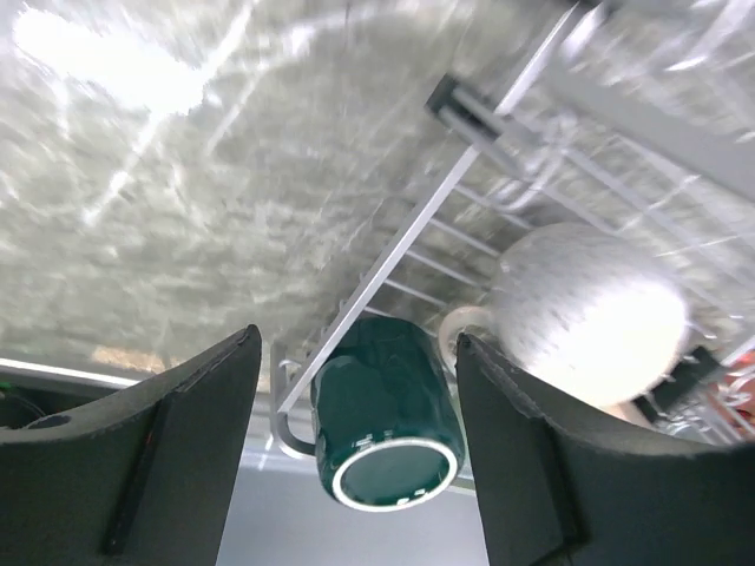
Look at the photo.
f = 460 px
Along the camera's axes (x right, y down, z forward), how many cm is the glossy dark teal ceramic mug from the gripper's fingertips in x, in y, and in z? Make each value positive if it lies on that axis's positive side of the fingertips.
(1.3, 6.8, 9.1)
